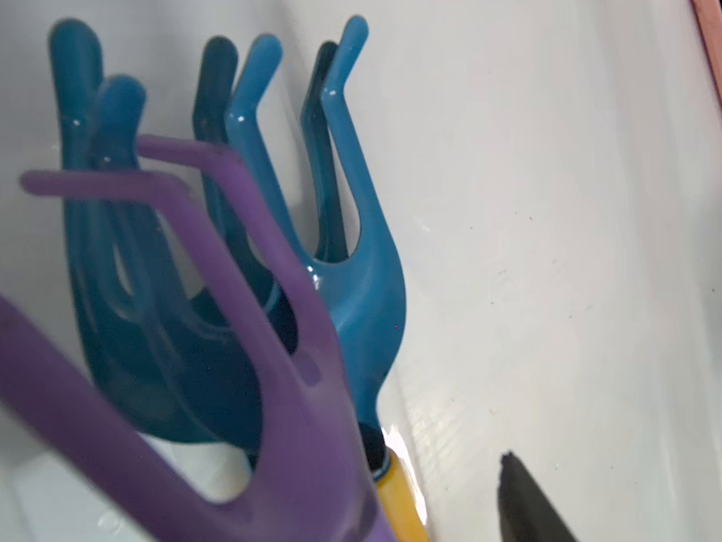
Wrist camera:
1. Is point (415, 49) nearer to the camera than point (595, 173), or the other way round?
point (415, 49)
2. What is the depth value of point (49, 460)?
11.6 cm
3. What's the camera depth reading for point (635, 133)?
22.5 cm
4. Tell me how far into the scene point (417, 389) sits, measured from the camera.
16.6 cm
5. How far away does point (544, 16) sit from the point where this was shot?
18.7 cm
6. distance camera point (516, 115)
18.1 cm
